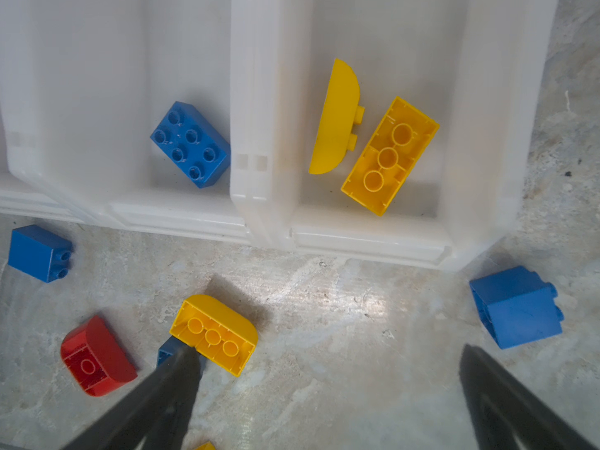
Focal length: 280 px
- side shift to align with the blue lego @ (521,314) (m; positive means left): -0.117
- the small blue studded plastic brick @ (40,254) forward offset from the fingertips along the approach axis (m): 0.122
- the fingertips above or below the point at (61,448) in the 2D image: above
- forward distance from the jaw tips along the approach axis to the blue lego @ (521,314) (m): 0.068
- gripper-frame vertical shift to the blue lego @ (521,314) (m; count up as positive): -0.051
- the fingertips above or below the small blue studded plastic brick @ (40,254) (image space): below
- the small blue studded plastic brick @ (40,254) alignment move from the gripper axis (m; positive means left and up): [0.245, -0.049]
